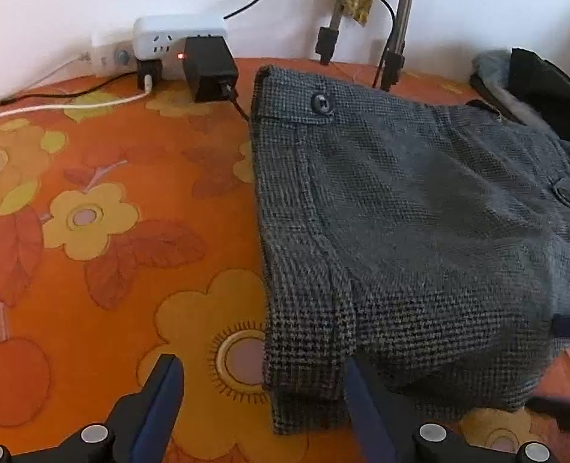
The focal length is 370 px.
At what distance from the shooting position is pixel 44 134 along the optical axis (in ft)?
0.876

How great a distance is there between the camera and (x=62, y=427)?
122mm

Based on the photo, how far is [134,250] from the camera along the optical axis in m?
0.195

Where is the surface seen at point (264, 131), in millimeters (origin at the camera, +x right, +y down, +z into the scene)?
(-12, -64, 229)

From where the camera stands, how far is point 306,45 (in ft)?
1.406

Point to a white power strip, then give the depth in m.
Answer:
[174, 42], 0.309 m

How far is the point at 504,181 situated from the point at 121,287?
0.966ft

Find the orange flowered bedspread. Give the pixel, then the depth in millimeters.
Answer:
[30, 288], 166 millimeters

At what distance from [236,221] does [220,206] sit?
0.017 meters

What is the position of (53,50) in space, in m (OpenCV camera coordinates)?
(-0.258, -0.215, 0.323)

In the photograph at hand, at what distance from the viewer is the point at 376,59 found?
0.471 meters

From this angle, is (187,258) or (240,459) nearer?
(240,459)

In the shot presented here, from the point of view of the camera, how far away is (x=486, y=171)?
27.3cm

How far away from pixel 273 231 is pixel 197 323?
0.058m

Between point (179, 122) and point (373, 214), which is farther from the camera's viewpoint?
point (179, 122)

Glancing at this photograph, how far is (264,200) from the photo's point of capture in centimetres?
19.2

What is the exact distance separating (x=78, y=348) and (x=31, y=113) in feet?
0.905

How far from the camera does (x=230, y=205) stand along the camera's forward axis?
229 millimetres

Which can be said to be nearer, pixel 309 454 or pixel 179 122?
pixel 309 454
